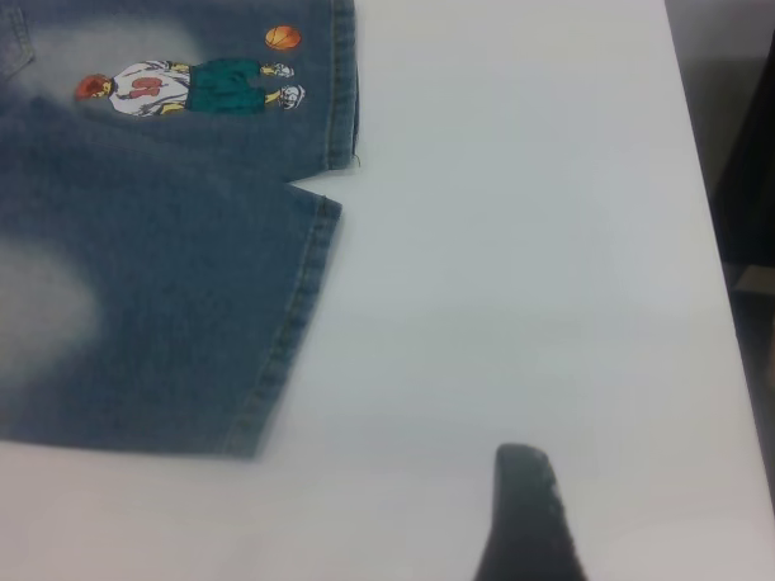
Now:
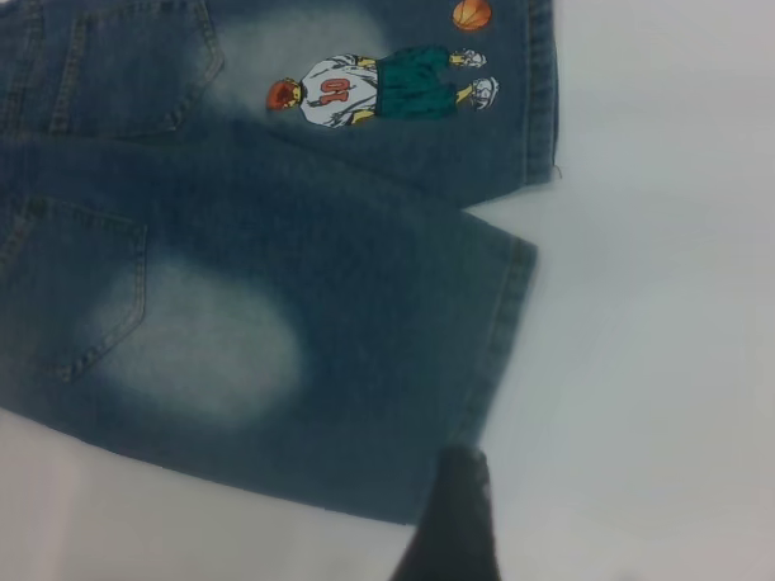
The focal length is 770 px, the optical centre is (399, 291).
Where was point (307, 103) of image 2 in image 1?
[117, 96]
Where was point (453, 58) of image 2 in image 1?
[264, 69]
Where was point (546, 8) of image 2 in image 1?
[349, 36]
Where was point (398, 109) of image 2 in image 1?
[209, 105]
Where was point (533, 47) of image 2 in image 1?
[337, 65]
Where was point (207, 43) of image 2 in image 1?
[18, 43]
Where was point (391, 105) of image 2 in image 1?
[201, 102]
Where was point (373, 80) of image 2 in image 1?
[185, 81]
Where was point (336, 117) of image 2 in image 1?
[145, 108]
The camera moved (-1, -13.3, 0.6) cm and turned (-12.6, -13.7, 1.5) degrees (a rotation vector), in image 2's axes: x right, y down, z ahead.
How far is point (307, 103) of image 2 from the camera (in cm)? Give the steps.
Same point in image 1: (117, 96)
Lens distortion: small
Without the rotation = (117, 96) rotated by (12.6, 13.7, -1.5) degrees = (292, -75)
Disparity in y = -75 - 103 = -178 px
Pixels from centre = -75 - 291 = -366 px
Depth = (focal length * move down - pixels from centre * move ahead) / disparity = (770 * (-13.3) - (-366) * 0.6) / (-178) = (-10241 - (-219.6)) / (-178) = -10021.4 / (-178) = 56.3 cm
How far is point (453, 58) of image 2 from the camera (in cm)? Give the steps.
Same point in image 1: (264, 69)
Lens distortion: small
Without the rotation = (264, 69) rotated by (12.6, 13.7, -1.5) degrees = (438, -124)
Disparity in y = -124 - 58 = -182 px
Pixels from centre = -124 - 291 = -415 px
Depth = (focal length * move down - pixels from centre * move ahead) / disparity = (770 * (-13.3) - (-415) * 0.6) / (-182) = (-10241 - (-249)) / (-182) = -9992 / (-182) = 54.9 cm
